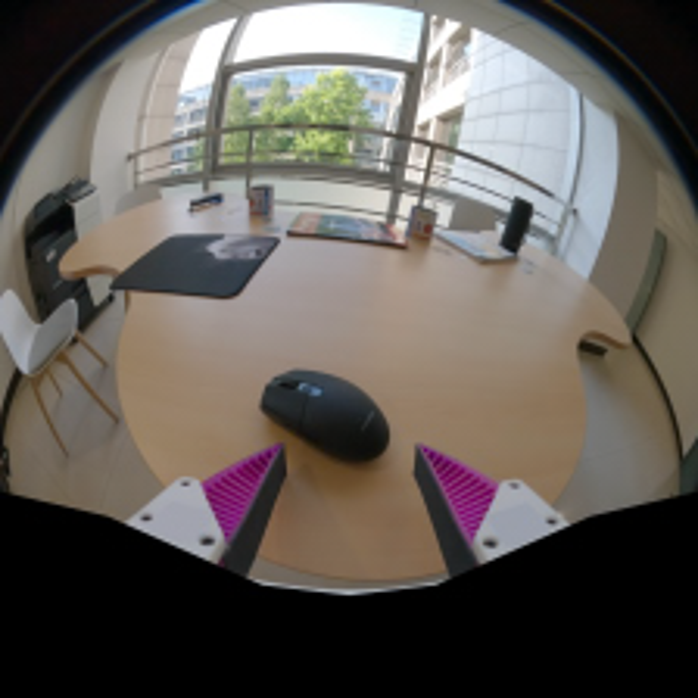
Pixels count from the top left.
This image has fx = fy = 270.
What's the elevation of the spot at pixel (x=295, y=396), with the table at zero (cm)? 3.0
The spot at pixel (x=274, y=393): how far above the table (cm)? 2.4
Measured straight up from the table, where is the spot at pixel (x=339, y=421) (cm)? 3.1
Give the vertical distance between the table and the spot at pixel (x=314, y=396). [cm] 3.3
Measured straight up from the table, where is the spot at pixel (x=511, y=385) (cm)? 0.0
